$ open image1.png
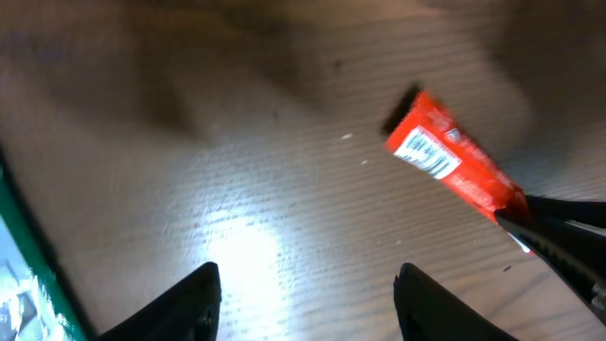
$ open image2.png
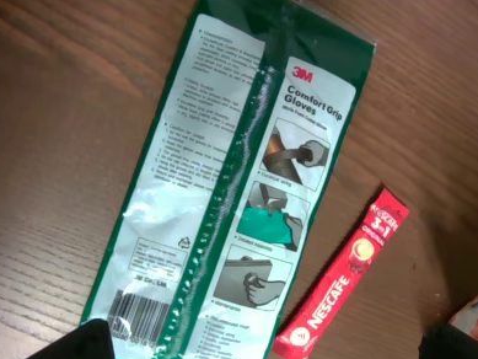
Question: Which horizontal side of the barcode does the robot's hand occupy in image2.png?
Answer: right

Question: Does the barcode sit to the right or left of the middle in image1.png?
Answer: right

